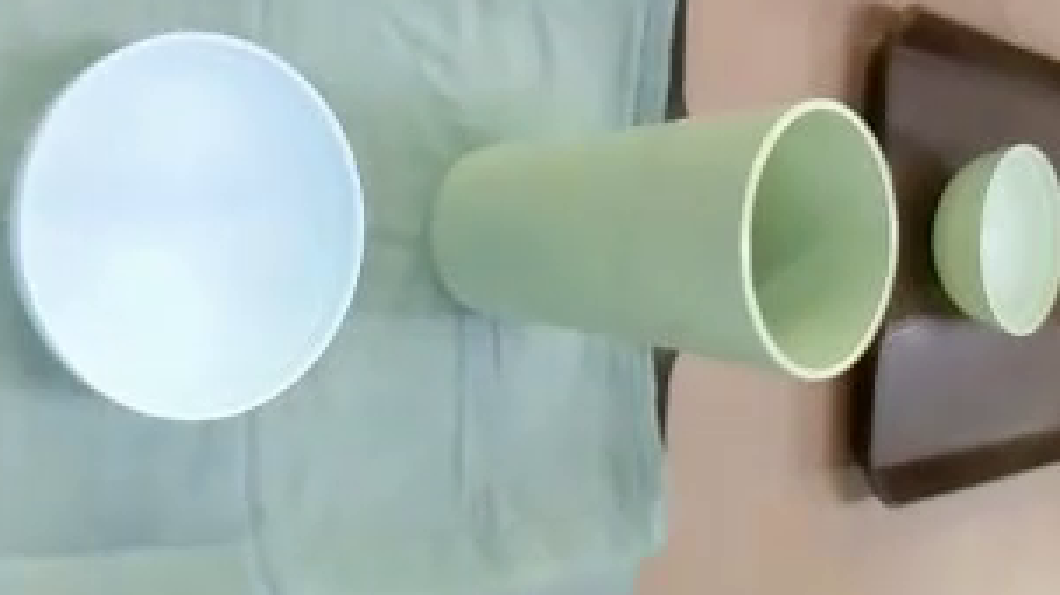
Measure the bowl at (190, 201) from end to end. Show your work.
True span ≈ 11.8 cm
Opposite edges: (187, 33), (187, 418)
Apparent span = 418 - 33 = 385 px
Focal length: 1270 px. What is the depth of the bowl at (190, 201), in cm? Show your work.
Distance from the camera = focal length · true span / apparent span = 1270 · 11.8 / 385 = 38.9 cm
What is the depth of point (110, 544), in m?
0.415
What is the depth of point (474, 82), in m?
0.504
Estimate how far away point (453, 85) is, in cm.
49.8
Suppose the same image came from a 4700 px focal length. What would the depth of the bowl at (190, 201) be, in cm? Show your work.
Distance from the camera = focal length · true span / apparent span = 4700 · 11.8 / 385 = 144.1 cm
